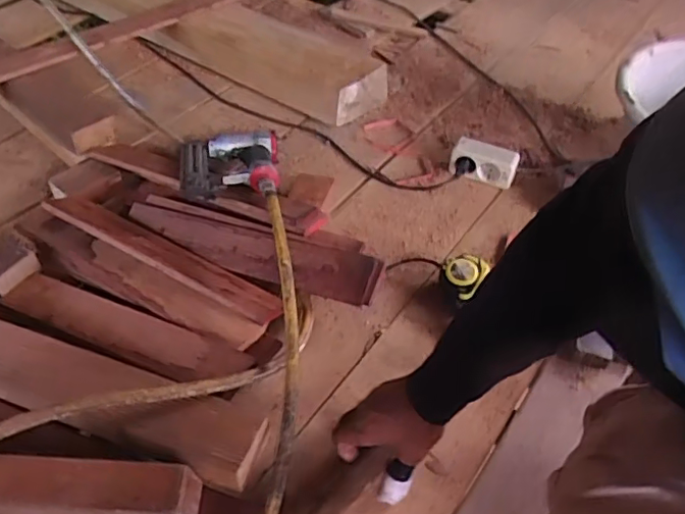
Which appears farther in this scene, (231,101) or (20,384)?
(231,101)

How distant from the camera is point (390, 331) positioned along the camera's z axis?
80.4cm

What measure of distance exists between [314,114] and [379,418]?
27.43 inches

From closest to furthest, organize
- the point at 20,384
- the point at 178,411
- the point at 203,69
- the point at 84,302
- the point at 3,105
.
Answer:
the point at 178,411 < the point at 20,384 < the point at 84,302 < the point at 3,105 < the point at 203,69

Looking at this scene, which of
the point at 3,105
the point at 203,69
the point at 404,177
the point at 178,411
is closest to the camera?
the point at 178,411

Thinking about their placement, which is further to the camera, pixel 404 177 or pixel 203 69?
pixel 203 69

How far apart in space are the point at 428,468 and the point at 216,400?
0.254 meters

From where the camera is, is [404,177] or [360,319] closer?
[360,319]

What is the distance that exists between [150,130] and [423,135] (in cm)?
51.0

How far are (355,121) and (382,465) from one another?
0.697 meters

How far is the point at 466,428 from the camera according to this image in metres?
0.703

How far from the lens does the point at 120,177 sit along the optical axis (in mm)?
990

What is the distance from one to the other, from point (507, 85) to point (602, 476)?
3.786 ft

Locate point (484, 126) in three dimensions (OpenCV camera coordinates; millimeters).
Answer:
(277, -254, 1153)

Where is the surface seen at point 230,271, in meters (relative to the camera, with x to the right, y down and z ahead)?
(-0.156, 0.021, 0.823)

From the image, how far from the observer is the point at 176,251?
83.9 centimetres

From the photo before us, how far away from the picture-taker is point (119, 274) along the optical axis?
32.10 inches

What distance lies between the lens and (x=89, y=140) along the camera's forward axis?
3.351ft

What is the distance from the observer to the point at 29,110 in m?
1.122

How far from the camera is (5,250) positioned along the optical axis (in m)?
0.851

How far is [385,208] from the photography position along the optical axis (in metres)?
0.976

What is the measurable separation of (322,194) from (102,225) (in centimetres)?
34.1

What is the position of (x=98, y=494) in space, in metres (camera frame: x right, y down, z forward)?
(-0.219, 0.213, 0.531)
